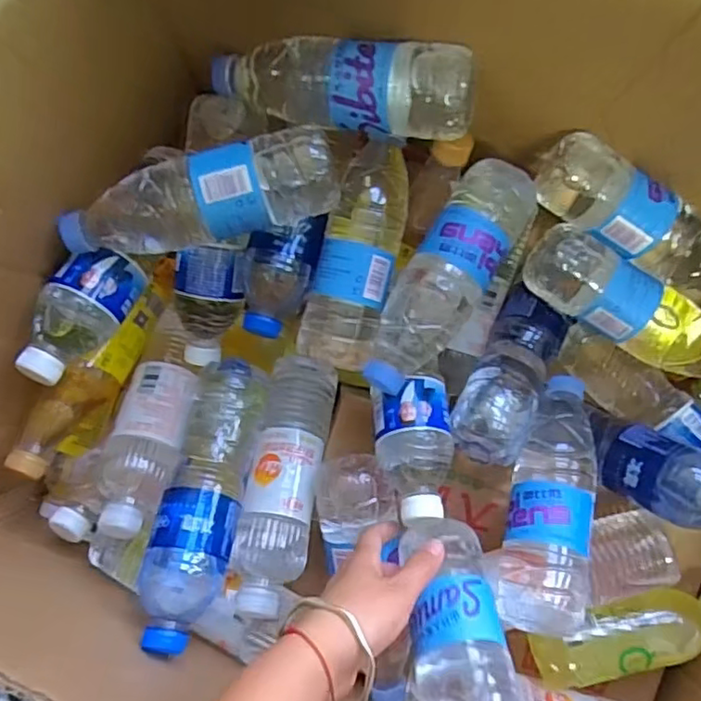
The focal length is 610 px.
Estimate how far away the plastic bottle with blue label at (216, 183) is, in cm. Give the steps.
Edge pixels: (58, 235), (337, 165)
Real size ≈ 22.0 cm
Apparent size = sqrt((337 - 58)^2 + (235 - 165)^2) = 288 px
Distance from the camera = focal length * real size / apparent size = 610 * 22.0 / 288 = 46.6 cm
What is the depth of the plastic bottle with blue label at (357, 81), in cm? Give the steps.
Edge pixels: (211, 78), (474, 91)
Real size ≈ 20.4 cm
Apparent size = sqrt((474 - 211)^2 + (91 - 78)^2) = 263 px
Distance from the camera = focal length * real size / apparent size = 610 * 20.4 / 263 = 47.3 cm
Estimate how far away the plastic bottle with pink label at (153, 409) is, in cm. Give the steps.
Edge pixels: (183, 327), (99, 535)
Real size ≈ 19.7 cm
Apparent size = sqrt((183 - 99)^2 + (535 - 327)^2) = 224 px
Distance from the camera = focal length * real size / apparent size = 610 * 19.7 / 224 = 53.6 cm
